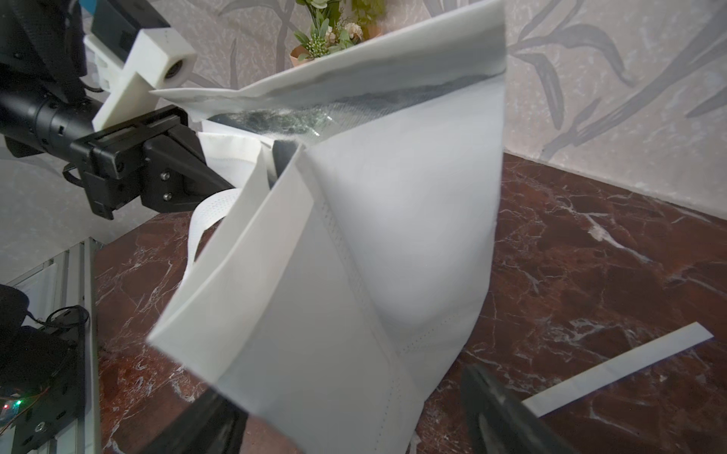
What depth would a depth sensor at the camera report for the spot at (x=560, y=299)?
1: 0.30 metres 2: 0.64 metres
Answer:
1
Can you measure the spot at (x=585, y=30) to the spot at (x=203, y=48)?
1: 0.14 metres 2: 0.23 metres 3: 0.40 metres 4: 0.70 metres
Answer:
4
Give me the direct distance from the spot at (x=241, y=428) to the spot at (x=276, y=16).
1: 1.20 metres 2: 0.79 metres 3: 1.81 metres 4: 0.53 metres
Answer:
2
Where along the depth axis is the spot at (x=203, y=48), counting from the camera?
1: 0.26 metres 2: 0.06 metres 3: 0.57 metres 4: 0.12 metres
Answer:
3
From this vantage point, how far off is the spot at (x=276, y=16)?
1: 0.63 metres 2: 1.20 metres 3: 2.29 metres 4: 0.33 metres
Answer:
1
